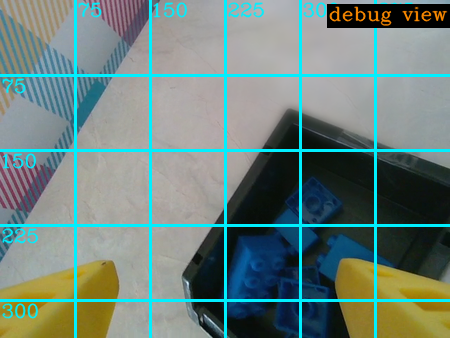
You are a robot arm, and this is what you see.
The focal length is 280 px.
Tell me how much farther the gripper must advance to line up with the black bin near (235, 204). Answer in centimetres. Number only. 9.6
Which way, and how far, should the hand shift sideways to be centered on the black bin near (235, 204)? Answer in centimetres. right 0.8
